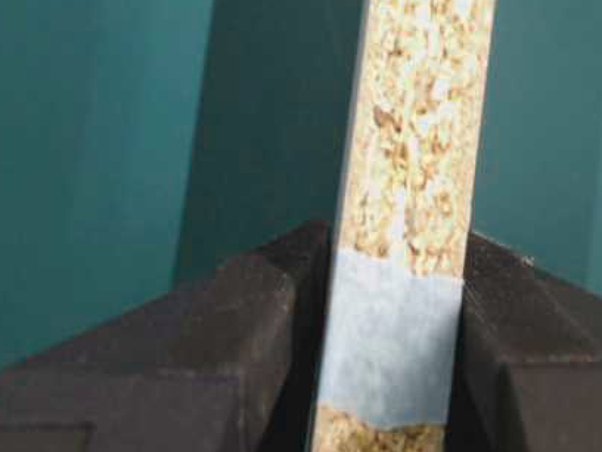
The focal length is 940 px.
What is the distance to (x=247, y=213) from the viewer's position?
17.0 cm

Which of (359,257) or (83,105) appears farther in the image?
(83,105)

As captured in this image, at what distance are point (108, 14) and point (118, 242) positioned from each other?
0.139 feet

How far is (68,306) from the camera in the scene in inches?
6.76

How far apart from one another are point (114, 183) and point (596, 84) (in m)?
0.089

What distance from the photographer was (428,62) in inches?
4.77

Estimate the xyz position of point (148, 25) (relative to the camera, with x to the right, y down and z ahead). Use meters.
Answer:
(-0.028, -0.037, 0.173)

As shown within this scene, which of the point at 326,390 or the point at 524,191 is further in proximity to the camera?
the point at 524,191

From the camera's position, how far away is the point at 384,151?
0.120m

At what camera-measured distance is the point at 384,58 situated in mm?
122

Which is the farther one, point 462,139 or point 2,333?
point 2,333

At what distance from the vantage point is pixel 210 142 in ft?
0.565

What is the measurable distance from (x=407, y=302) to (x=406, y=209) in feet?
0.039

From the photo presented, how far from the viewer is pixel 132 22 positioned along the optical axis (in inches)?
6.83

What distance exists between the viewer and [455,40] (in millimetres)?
121

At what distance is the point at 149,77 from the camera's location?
0.173 m

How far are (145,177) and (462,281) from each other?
74mm

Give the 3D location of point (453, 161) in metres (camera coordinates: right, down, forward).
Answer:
(0.020, -0.008, 0.120)

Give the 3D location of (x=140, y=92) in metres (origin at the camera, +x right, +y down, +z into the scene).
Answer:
(-0.029, -0.024, 0.173)
